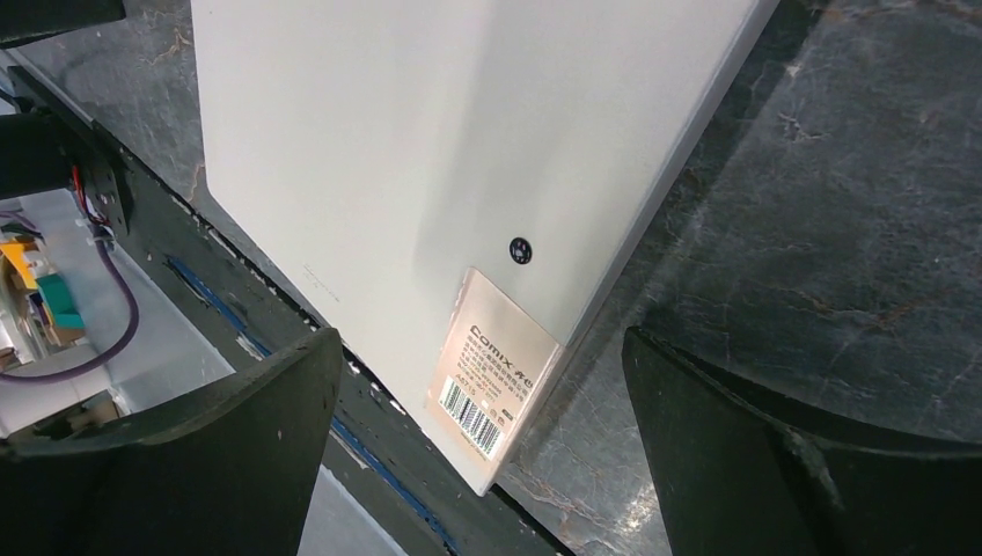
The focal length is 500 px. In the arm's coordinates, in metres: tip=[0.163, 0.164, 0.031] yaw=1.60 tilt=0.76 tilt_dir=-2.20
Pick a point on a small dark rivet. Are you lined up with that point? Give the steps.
Small dark rivet: pixel (520, 249)
Going straight down, the gripper lands at: (504, 320)
Error right in the image ≈ 0.005 m
Error up in the image ≈ 0.026 m
Image right, in the arm's axes = (cos(yaw), sin(yaw)) = (cos(1.60), sin(1.60)) = (-0.029, 1.000)
Image up, in the arm's axes = (-sin(yaw), cos(yaw)) = (-1.000, -0.029)
Move = error right × image right + error up × image up = 0.005 × (-0.029, 1.000) + 0.026 × (-1.000, -0.029) = (-0.026, 0.004) m
New position = tip + move = (0.163, 0.164) + (-0.026, 0.004) = (0.137, 0.168) m
Length of the move = √((-0.026)² + 0.004²) = 0.026 m
Lined up (within 0.02 m)? 0.026 ≥ 0.02, so no
